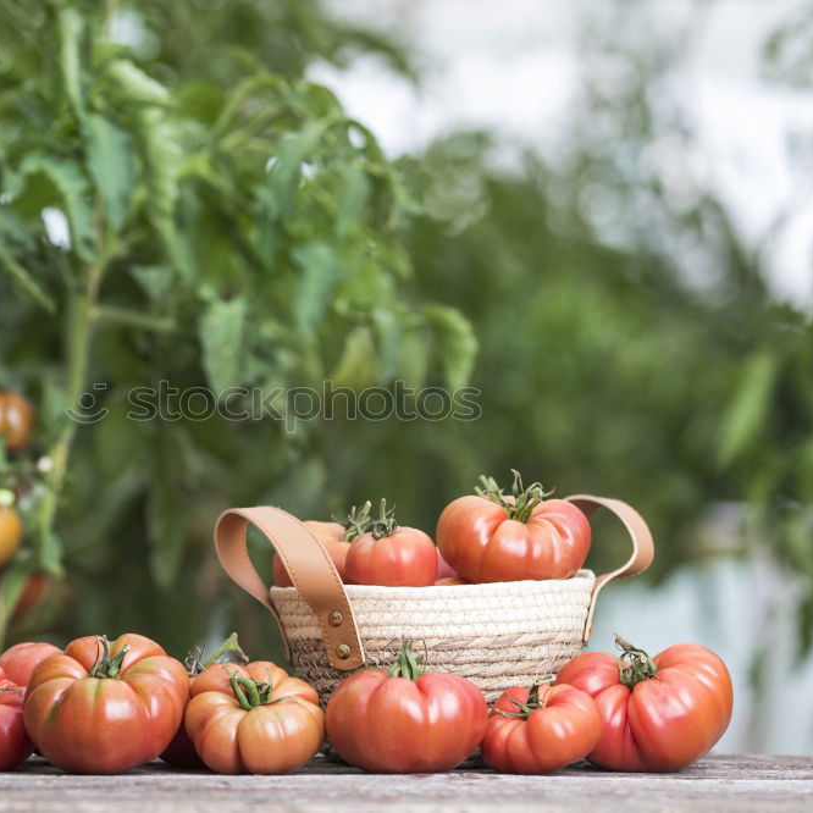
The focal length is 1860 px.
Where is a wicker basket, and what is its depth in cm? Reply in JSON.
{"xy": [427, 615], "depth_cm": 100.4}
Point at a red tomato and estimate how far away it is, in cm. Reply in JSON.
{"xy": [654, 704], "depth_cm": 98.1}
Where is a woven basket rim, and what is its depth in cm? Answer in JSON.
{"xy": [448, 587], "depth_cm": 100.5}
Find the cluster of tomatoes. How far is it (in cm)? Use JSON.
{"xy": [264, 711], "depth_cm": 95.1}
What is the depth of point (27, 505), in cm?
123.0
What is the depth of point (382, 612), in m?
1.004
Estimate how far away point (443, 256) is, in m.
1.803
